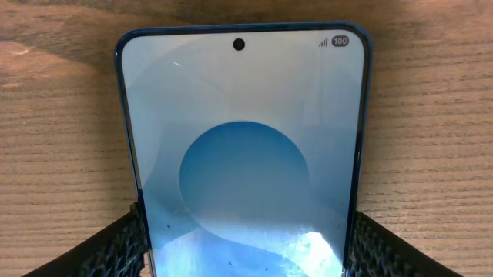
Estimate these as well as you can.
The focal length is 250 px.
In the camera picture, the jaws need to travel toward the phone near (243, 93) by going up.
